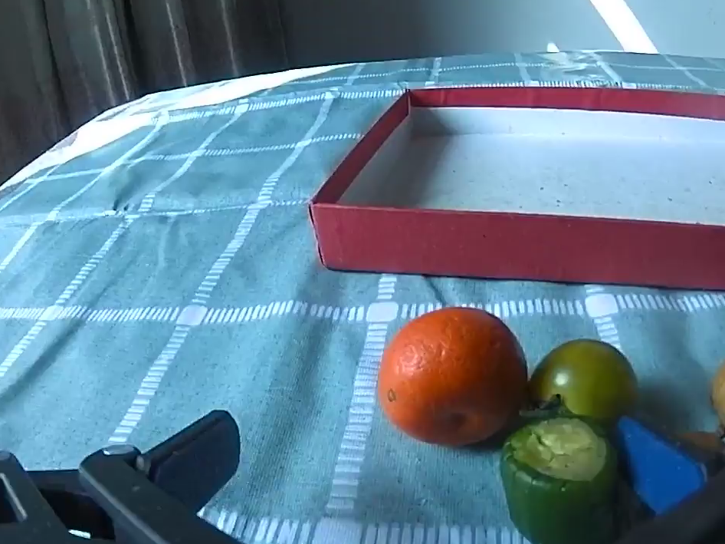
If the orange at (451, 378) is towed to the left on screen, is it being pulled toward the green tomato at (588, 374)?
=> no
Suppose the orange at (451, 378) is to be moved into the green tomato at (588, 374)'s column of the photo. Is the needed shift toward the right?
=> yes
